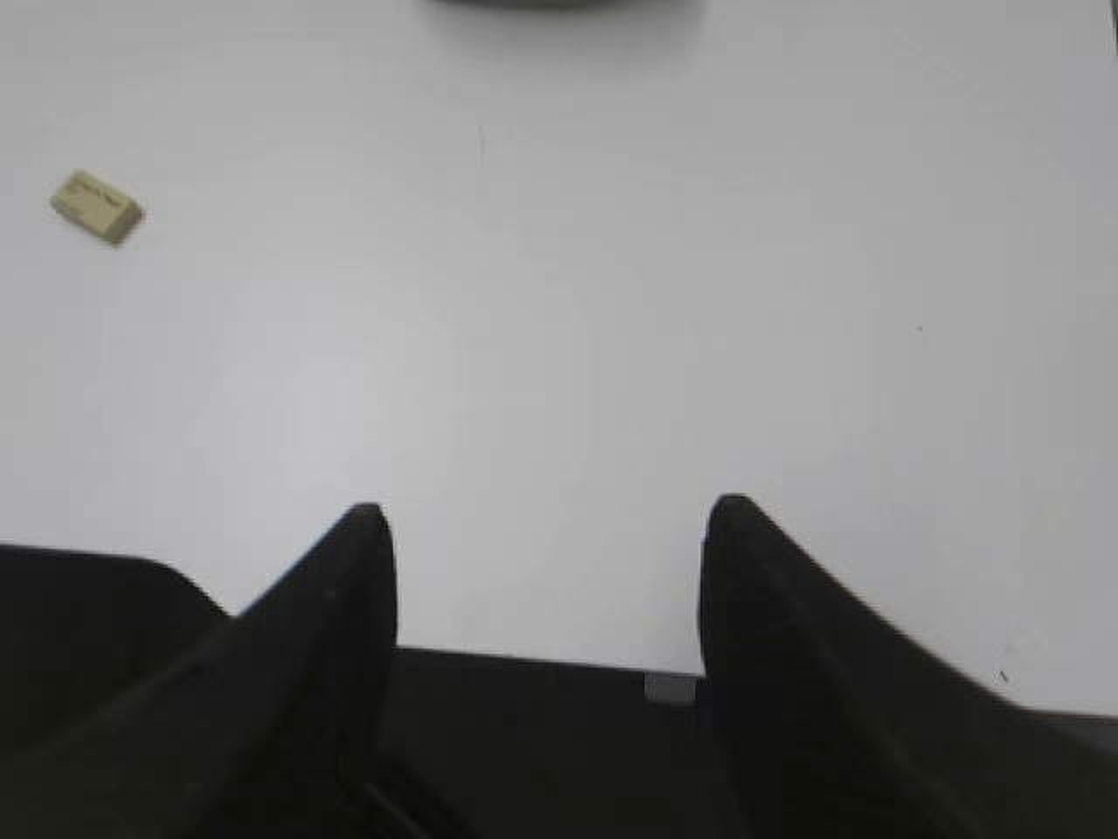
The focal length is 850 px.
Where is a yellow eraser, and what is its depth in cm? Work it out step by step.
Pixel: (88, 201)
Edges: (64, 187), (131, 227)
Apparent size = √((131 − 64)² + (227 − 187)²) = 78 px
Real size ≈ 3.3 cm
Depth = focal length × real size / apparent size = 850 × 3.3 / 78 = 36.0 cm
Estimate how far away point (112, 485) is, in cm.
34.8
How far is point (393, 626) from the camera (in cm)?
11.8
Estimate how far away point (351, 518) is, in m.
0.11
